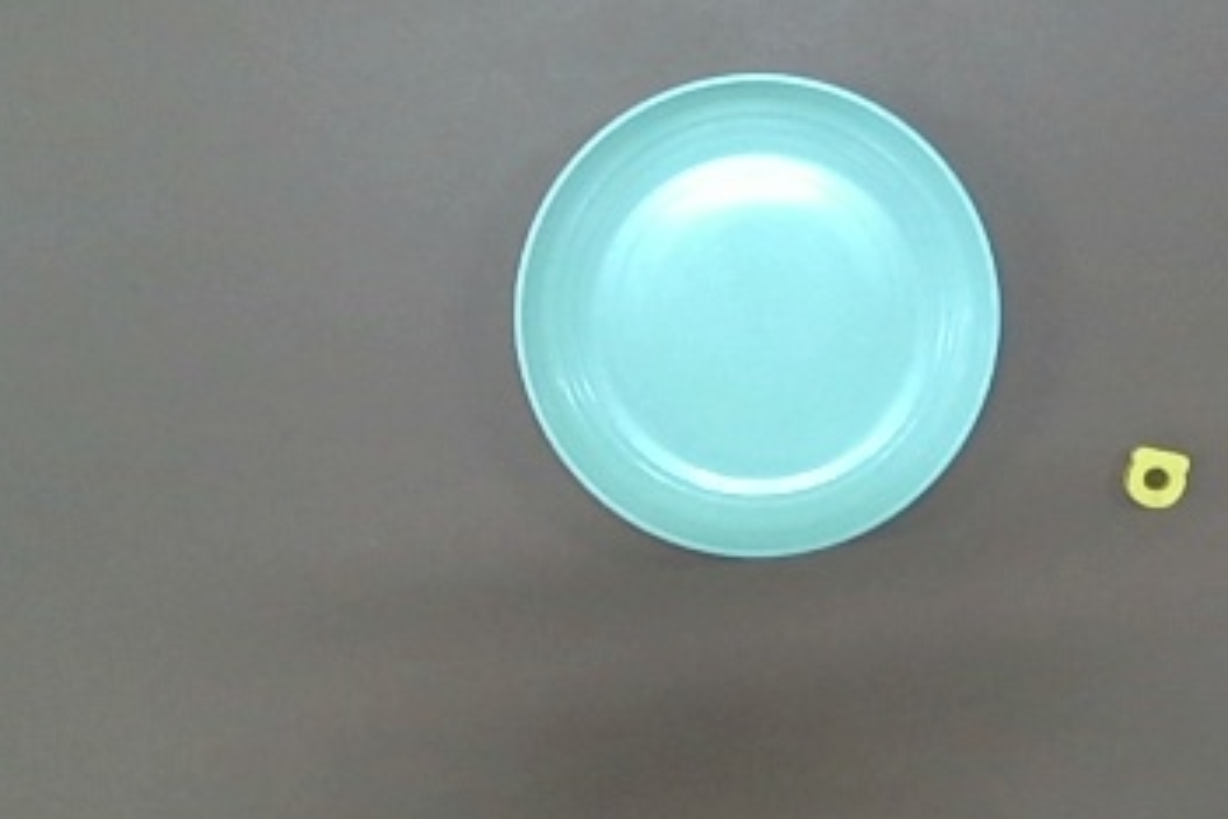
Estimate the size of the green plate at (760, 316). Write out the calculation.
Real size ≈ 19.7 cm
Edge pixels: (757, 75), (757, 558)
Size in the image = 558 − 75 = 483 px
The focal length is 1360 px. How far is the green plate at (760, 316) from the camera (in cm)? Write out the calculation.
Distance = focal length × real size / size in the image = 1360 × 19.7 / 483 = 55.5 cm
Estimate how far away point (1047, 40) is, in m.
0.564
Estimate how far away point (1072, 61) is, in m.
0.565
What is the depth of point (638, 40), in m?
0.564
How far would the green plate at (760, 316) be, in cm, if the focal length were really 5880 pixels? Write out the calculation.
Distance = focal length × real size / size in the image = 5880 × 19.7 / 483 = 239.8 cm
